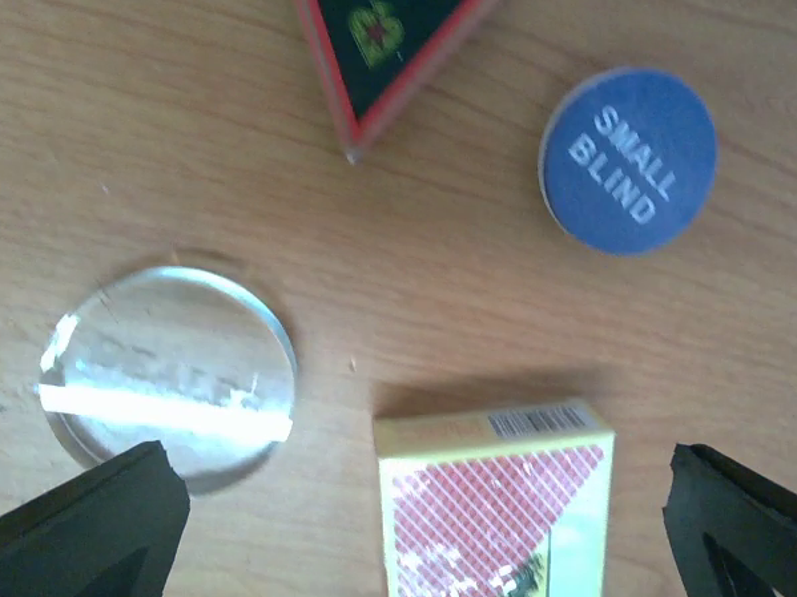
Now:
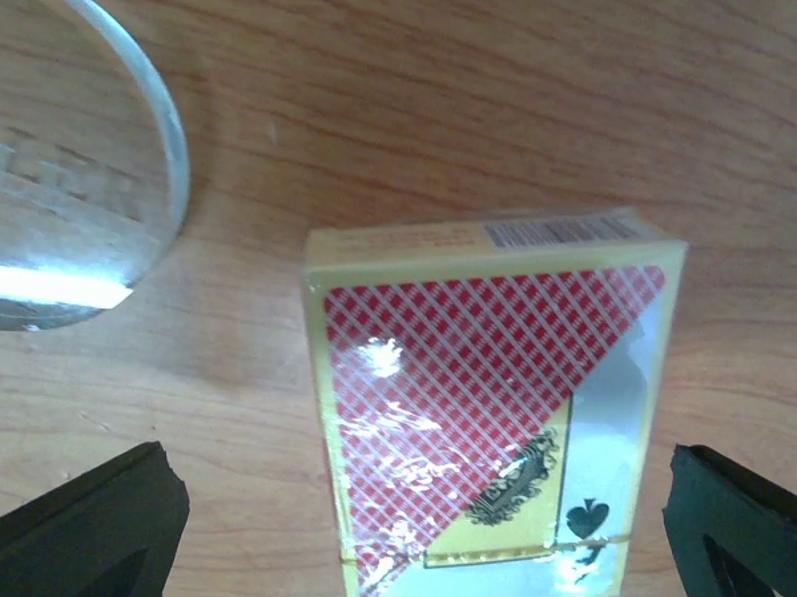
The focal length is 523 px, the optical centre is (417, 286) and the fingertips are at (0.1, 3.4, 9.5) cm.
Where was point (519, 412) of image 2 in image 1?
[516, 543]
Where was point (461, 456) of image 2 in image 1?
[478, 576]
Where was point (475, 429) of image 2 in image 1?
[487, 556]
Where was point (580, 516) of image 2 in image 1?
out of view
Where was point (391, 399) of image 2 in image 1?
[432, 538]
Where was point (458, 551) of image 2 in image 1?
out of view
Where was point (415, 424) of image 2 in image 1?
[447, 555]
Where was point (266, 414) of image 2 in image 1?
[334, 548]
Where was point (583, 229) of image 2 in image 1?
[551, 419]
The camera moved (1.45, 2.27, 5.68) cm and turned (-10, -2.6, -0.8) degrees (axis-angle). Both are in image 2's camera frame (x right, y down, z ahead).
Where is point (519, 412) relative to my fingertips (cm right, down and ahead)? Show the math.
Match in image 1: (516, 543)
Lens distortion: small, but the parallax is too slight for a reliable depth
Depth ≈ 9.8 cm
Right of the camera = (x - centre x) * depth / focal length = (519 - 417) * 9.8 / 523 = 1.9 cm
Down from the camera = (y - centre y) * depth / focal length = (412 - 286) * 9.8 / 523 = 2.4 cm
From the fingertips = (right, down, depth) - fingertips = (1.9, 2.4, 9.8) - (0.1, 3.4, 9.5) = (1.8, -1.0, 0.3) cm
Between the fingers? maybe
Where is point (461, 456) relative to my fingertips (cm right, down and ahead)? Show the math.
Match in image 1: (478, 576)
Lens distortion: small
With the camera's turn undone = (478, 576) rotated by (10, 2.6, 0.8) degrees = (494, 468)
Shift in x = 494 - 461 = 33 px
Pixels from centre = 494 - 417 = 77 px
Depth = (focal length * move right - pixels from centre * move ahead) / shift = (523 * 1.45 - 77 * 5.68) / 33 = (758.35 - 437.36) / 33 = 320.99 / 33 = 9.7 cm
Right of the camera = (x - centre x) * depth / focal length = (461 - 417) * 9.7 / 523 = 0.8 cm
Down from the camera = (y - centre y) * depth / focal length = (456 - 286) * 9.7 / 523 = 3.2 cm
From the fingertips = (right, down, depth) - fingertips = (0.8, 3.2, 9.7) - (0.1, 3.4, 9.5) = (0.7, -0.2, 0.2) cm
Between the fingers? yes
